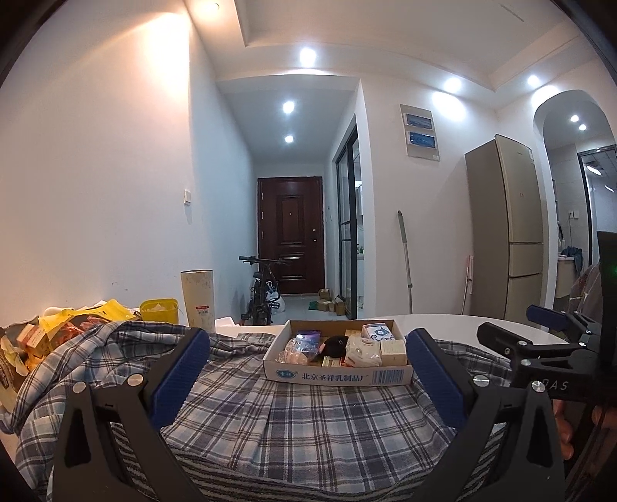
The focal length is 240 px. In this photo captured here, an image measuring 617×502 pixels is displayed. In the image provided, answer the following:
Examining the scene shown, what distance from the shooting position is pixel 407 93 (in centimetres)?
159.1

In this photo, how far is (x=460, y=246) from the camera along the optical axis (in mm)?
1689

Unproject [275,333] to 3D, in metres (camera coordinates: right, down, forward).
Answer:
(-0.084, 0.186, 0.585)

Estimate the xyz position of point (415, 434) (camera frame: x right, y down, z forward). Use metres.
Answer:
(0.125, 0.204, 0.202)

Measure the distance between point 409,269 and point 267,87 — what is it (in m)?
2.00

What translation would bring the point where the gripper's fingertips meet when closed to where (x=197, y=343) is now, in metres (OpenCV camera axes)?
(-0.052, 0.004, -0.033)

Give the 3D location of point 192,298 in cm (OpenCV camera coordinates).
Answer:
(-26.9, 8.7, 49.9)

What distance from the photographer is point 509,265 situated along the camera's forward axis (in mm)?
1249

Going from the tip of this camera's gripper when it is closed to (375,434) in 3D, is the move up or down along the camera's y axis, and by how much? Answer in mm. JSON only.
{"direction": "down", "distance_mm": 169}

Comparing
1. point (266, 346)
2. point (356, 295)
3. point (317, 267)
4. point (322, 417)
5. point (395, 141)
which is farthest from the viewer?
point (317, 267)

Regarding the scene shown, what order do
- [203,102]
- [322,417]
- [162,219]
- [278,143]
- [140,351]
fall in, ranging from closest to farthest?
1. [322,417]
2. [140,351]
3. [162,219]
4. [203,102]
5. [278,143]

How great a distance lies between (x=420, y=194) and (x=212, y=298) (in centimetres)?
167.8

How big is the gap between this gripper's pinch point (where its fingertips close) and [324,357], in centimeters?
28.9

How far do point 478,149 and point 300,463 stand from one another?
220.2 centimetres

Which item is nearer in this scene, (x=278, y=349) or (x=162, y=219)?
(x=278, y=349)

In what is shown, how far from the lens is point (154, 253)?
96.8cm

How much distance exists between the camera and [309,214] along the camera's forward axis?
14.101 ft

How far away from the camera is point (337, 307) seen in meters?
3.16

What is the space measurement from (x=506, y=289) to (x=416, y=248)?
31.73 inches

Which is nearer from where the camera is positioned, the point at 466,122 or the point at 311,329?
the point at 311,329

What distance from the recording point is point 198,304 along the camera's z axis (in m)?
0.50

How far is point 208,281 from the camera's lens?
522mm

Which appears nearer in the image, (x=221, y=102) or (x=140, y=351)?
(x=140, y=351)

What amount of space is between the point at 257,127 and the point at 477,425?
3220mm

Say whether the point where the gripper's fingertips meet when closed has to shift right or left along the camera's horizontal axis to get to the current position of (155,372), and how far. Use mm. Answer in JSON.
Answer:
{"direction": "left", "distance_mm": 59}

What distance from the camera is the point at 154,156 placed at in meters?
0.89

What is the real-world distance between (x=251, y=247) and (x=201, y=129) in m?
2.36
